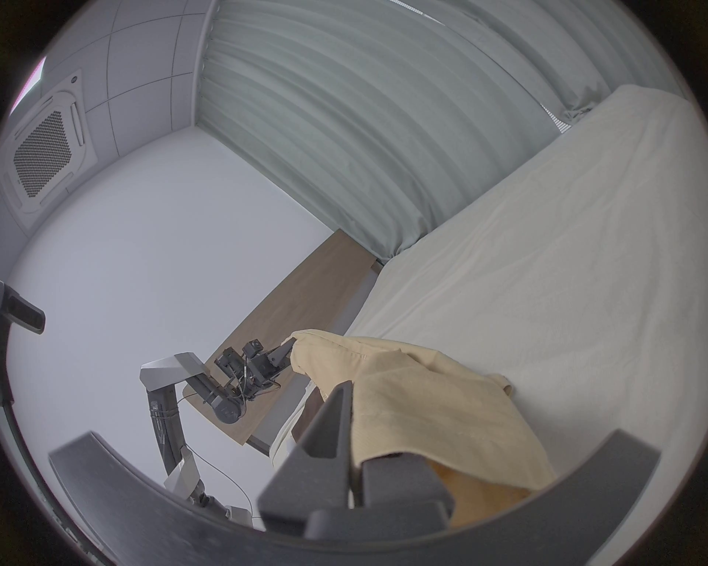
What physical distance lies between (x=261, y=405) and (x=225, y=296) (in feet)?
2.077

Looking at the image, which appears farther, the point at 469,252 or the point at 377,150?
the point at 377,150

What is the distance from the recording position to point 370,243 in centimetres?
147.9

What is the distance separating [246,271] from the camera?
111.6cm

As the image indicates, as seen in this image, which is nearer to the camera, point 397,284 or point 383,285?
point 397,284

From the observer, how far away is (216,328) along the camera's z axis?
35.23 inches

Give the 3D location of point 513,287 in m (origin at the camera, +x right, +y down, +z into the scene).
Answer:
(0.346, 0.010, 0.340)

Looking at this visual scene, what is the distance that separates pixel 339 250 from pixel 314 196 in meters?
0.472

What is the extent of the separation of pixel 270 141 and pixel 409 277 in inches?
56.26

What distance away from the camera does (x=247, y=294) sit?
3.473 ft

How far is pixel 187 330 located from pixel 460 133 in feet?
5.734

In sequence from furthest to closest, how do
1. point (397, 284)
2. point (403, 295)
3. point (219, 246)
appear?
point (219, 246) → point (397, 284) → point (403, 295)

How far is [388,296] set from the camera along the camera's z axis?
97.2 cm

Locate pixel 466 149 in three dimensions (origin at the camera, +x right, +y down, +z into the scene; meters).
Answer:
(0.574, -0.683, 0.759)

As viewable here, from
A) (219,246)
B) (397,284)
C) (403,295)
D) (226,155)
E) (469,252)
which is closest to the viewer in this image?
(469,252)

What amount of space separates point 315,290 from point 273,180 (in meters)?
1.044

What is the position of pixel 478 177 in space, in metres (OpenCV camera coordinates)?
(0.666, -0.566, 0.829)

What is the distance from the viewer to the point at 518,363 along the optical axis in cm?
23.1

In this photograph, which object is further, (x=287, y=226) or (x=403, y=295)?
(x=287, y=226)

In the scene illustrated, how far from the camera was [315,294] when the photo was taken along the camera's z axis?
118.7 centimetres

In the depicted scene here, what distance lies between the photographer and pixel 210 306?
930 millimetres

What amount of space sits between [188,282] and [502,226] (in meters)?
1.535

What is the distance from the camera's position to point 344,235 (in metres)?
1.494
